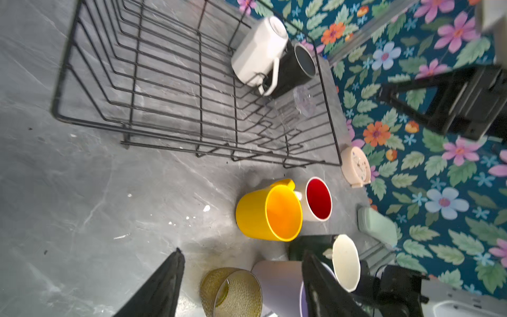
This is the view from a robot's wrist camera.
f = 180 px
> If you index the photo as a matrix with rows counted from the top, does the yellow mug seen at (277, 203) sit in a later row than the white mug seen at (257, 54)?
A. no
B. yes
B
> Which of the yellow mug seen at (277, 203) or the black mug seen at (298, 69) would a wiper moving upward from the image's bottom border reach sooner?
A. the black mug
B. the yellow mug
B
